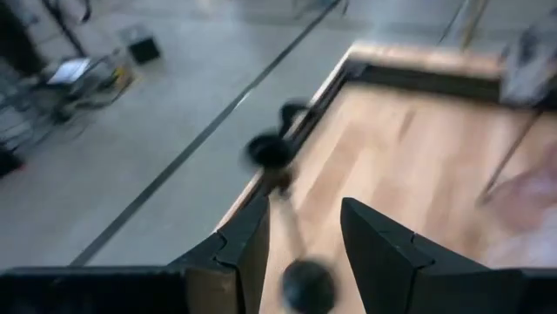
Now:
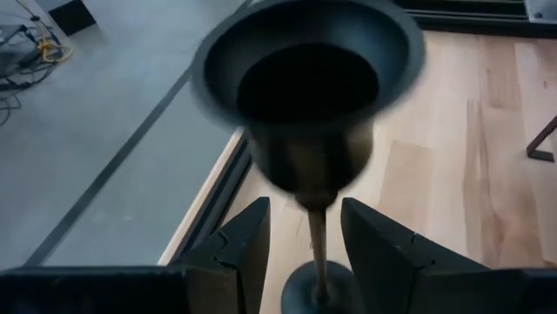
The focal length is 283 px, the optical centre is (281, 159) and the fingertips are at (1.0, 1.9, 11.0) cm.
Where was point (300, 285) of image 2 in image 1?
[298, 286]
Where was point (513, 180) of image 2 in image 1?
[465, 223]
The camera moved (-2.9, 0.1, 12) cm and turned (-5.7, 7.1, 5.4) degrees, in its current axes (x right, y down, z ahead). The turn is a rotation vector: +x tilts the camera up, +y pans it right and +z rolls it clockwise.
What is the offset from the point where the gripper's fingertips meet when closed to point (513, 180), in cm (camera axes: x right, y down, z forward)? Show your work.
Match in image 1: (465, 223)
Lens distortion: small
Without the rotation = (465, 223) rotated by (5.7, -7.1, -5.4) degrees = (420, 176)
Shift in x = 420 - 513 = -93 px
Pixels from centre = 420 - 281 = 139 px
Depth = (focal length * move right - pixels from centre * move ahead) / shift = (283 * (-2.9) - 139 * 12) / (-93) = (-820.7 - 1668) / (-93) = -2488.7 / (-93) = 26.8 cm
Right of the camera ≈ 22.4 cm
Down from the camera ≈ 2.1 cm
Offset = (right, down, depth) - fingertips = (22.4, 2.1, 26.8) - (1.0, 1.9, 11.0) = (21.4, 0.2, 15.8) cm
Between the fingers? no
